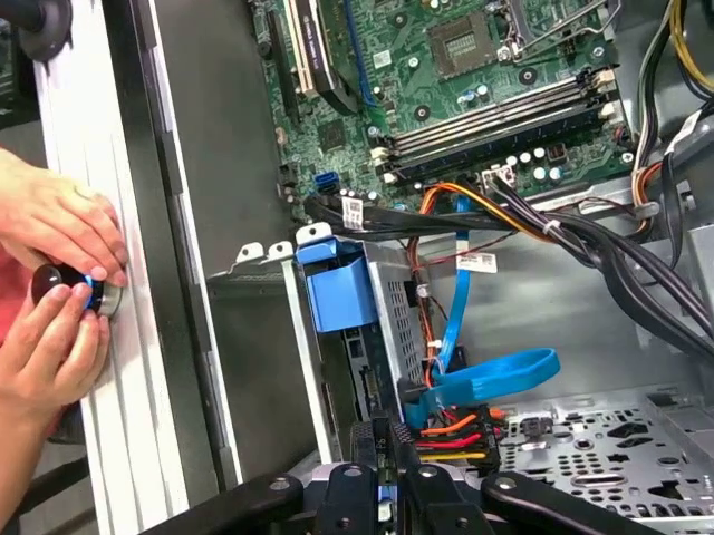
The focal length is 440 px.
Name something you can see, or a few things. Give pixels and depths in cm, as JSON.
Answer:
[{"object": "disk", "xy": [334, 291], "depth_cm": 19.5}, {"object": "knob", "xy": [48, 279], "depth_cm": 41.0}]

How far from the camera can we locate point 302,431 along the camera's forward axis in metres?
0.296

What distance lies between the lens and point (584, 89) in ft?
0.923

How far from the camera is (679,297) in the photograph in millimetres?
191

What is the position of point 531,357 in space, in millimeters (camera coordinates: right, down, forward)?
(78, 38, 195)

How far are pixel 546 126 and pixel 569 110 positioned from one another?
0.104 ft

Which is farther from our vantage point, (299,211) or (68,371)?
(68,371)

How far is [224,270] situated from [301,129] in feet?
0.552

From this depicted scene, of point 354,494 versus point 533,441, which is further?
point 533,441

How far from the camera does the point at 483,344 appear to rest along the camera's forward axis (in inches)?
12.84

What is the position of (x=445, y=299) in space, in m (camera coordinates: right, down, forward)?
(0.069, 0.020, 0.333)

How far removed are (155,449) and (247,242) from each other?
28.0 centimetres

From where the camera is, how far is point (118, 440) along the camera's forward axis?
0.447 m

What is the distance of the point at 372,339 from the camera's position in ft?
0.656

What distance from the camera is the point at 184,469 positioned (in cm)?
20.1

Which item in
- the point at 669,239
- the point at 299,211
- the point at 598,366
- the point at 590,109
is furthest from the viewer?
the point at 299,211

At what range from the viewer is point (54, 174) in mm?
456

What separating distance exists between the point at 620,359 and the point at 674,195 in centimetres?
12.6
